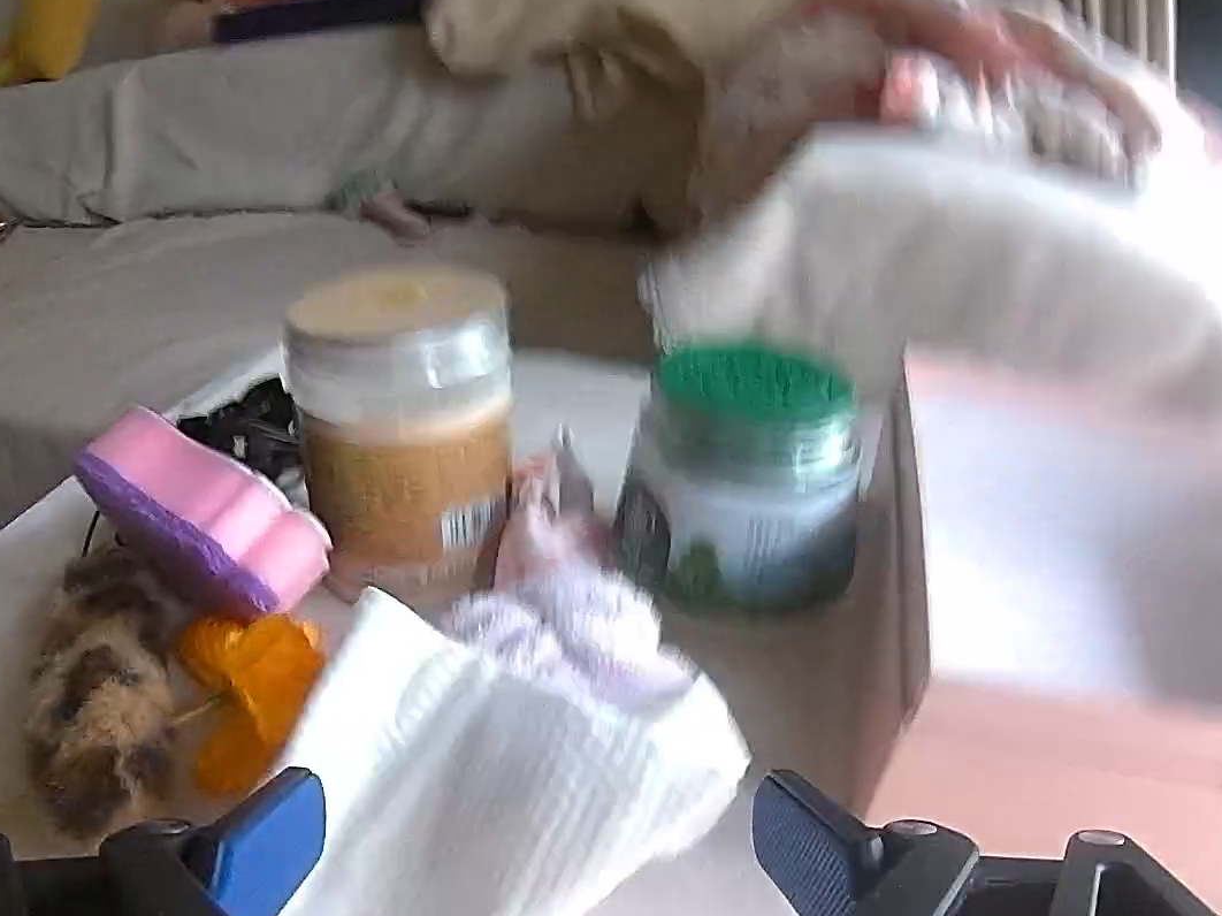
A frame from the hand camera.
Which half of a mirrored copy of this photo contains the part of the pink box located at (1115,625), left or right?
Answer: left
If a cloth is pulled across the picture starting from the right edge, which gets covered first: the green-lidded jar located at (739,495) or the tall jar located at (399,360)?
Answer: the green-lidded jar
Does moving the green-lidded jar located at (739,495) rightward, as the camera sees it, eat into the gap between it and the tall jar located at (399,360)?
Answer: no
